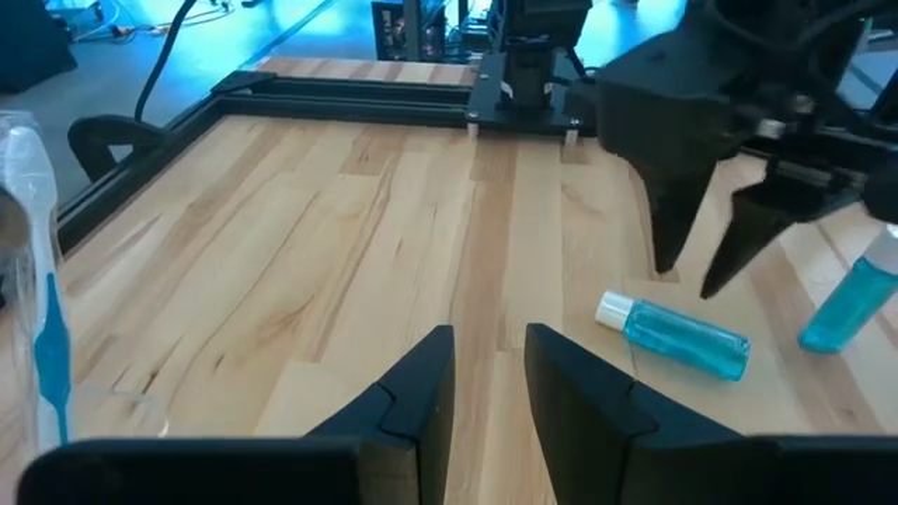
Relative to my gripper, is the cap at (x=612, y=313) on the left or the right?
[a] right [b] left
[a] right
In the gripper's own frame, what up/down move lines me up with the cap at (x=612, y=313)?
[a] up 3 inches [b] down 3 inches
[b] down 3 inches
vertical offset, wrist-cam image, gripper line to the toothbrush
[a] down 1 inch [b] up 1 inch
[b] up 1 inch
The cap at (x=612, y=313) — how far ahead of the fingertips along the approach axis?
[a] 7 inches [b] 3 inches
[a] 7 inches
